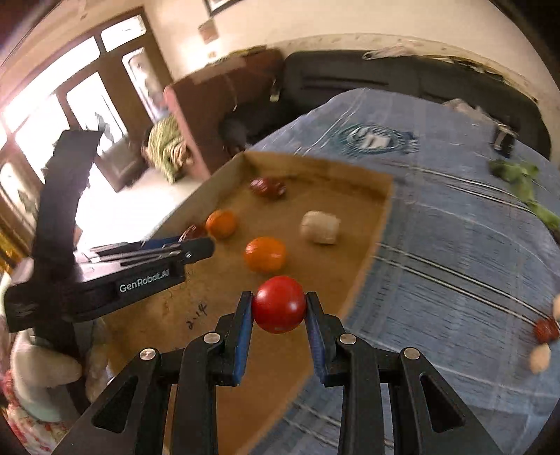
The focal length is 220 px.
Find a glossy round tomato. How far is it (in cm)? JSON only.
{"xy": [279, 307], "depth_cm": 10.4}
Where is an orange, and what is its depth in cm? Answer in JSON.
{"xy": [265, 253], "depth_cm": 17.3}
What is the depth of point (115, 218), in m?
1.985
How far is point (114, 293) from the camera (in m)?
0.077
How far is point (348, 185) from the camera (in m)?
0.221
